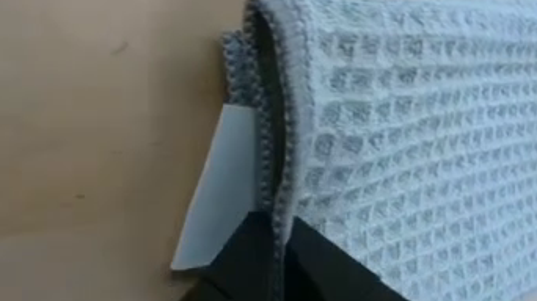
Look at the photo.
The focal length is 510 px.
### To get rid of the part of the fabric at (485,124) with a single half-width crop, which side should I cut away, right or left?
Right

### Which side should I shove the fabric at (485,124) from, right or left, so it slides out of the frame across the more distant side edge?
Right

